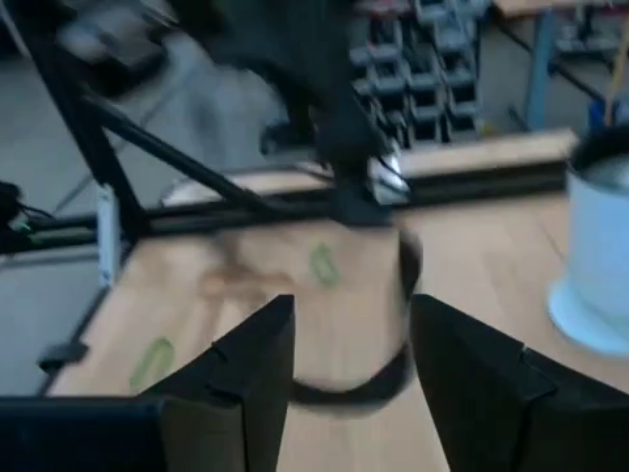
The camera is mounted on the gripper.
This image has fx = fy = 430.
How far is the spot at column 396, row 331 from where the picture was taken? Measure in millimetres. A rough figure will do.
Answer:
461
Pick the farther one: the spot at column 620, row 38 or the spot at column 223, row 281.
Answer:
spot at column 620, row 38
how far is the spot at column 223, row 281 from the spot at column 510, row 430 in real life
Measure in millimetres. A rough figure will do.
Answer:
536
How far away from the viewer does the spot at column 511, row 354 sit? Measure in millimetres. A rough figure will do.
Answer:
71
Depth estimate for the spot at column 510, row 430, please. Measure in millimetres. A rough figure will do.
Answer:
62
